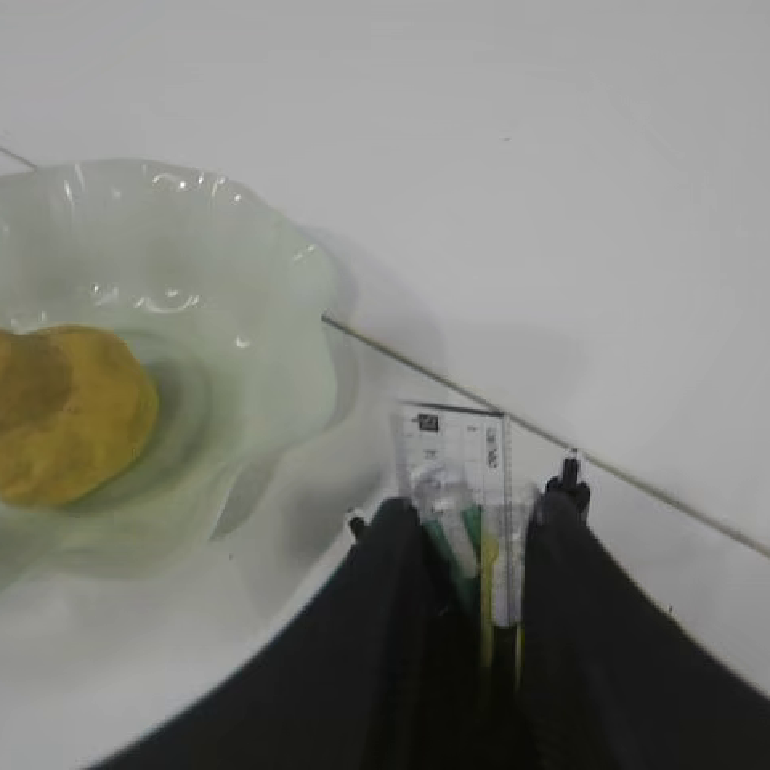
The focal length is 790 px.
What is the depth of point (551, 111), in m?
0.490
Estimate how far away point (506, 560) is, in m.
0.210
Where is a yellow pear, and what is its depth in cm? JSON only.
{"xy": [58, 401], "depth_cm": 29.0}
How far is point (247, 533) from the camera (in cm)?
32.4
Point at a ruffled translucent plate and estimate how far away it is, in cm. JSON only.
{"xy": [161, 255], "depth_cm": 38.3}
